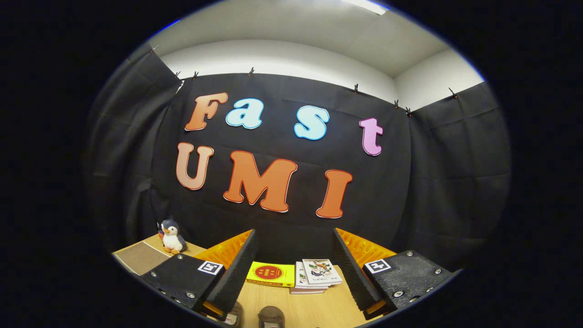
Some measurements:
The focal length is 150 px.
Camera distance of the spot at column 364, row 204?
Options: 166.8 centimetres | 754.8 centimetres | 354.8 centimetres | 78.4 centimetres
78.4 centimetres
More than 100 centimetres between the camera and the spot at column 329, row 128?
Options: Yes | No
No
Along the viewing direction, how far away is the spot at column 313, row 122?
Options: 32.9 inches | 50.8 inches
32.9 inches
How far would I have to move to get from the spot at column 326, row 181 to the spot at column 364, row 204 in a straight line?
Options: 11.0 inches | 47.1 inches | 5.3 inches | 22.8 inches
11.0 inches
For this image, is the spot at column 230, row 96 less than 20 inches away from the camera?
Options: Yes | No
No
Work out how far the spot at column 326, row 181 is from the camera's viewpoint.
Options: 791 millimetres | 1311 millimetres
791 millimetres
